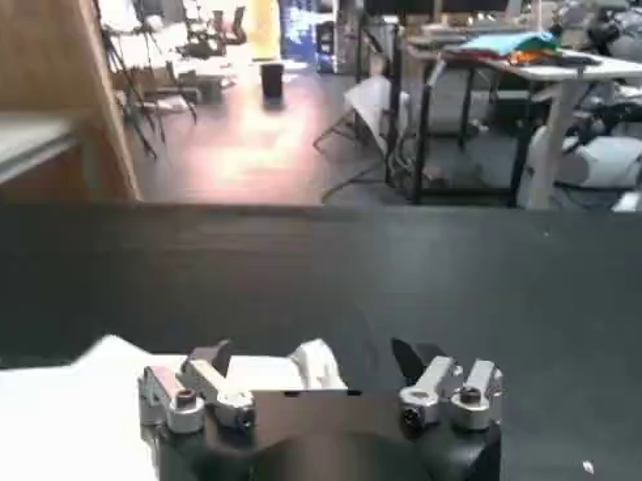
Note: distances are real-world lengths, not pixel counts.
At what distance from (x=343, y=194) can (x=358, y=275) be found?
85.26 inches

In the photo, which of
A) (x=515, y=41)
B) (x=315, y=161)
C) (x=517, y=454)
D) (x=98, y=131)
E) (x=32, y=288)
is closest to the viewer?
(x=517, y=454)

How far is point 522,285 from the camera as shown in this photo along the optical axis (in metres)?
0.389

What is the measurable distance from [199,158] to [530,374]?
324.6cm

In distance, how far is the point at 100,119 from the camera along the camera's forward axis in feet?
3.585

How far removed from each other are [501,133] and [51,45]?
3.277 metres

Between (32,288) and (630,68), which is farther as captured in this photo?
(630,68)

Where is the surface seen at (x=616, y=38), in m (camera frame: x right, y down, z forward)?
(1.432, -0.979, 2.158)

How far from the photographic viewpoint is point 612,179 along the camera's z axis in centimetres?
250.2

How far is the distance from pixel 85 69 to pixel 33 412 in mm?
1155

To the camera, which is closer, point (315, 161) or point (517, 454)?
point (517, 454)

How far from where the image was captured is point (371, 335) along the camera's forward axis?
33.7 cm

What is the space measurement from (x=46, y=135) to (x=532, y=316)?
1026mm

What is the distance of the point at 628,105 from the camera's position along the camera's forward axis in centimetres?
128.4

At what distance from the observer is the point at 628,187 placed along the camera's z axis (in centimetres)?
251.6

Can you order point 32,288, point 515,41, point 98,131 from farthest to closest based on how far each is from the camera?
point 515,41 > point 98,131 > point 32,288

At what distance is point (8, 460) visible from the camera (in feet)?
0.770

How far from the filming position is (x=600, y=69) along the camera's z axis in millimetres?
1309

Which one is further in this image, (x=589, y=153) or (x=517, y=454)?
(x=589, y=153)

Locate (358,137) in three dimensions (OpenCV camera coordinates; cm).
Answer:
(30.1, -82.8, 349.3)

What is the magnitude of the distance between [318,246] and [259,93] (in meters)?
5.222

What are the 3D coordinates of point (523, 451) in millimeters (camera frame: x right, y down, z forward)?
(117, 122, 251)

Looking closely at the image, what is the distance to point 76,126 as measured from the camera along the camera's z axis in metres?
1.031
